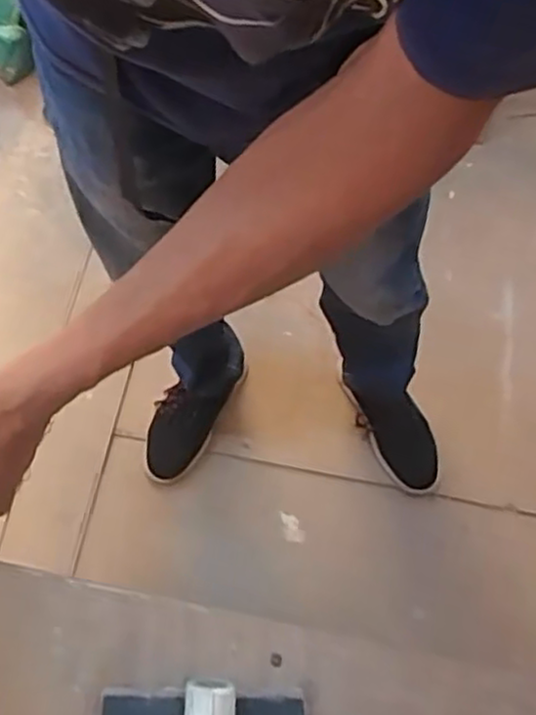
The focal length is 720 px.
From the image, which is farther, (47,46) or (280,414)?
(280,414)

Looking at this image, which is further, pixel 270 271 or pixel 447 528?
pixel 447 528

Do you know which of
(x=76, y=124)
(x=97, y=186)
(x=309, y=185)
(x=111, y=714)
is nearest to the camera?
(x=309, y=185)

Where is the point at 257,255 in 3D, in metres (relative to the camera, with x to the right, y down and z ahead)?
(-0.006, -0.050, 0.338)

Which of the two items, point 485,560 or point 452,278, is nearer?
point 485,560

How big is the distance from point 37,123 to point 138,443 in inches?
30.35

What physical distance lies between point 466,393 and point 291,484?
0.41m

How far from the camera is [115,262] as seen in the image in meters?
0.81

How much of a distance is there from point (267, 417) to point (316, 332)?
19.3cm

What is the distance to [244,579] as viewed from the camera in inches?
48.13

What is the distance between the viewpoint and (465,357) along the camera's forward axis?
1.48 metres

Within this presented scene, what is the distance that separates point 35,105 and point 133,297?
1313 millimetres

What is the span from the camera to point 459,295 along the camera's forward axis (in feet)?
4.93

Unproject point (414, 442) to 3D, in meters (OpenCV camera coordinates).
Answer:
(0.259, 0.146, 1.332)

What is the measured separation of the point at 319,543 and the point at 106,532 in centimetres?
37.2

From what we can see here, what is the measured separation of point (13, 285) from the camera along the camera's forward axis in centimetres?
139.3

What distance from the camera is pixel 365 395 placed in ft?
4.28

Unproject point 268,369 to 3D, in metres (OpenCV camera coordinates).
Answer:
(-0.004, 0.018, 1.395)

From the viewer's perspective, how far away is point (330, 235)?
32.6 cm

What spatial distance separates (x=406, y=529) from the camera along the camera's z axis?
1.37 metres

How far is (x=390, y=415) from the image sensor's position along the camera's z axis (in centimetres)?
130.8

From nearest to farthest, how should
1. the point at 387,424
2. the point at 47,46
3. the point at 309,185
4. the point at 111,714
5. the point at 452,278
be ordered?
the point at 309,185, the point at 111,714, the point at 47,46, the point at 387,424, the point at 452,278

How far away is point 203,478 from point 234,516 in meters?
0.09
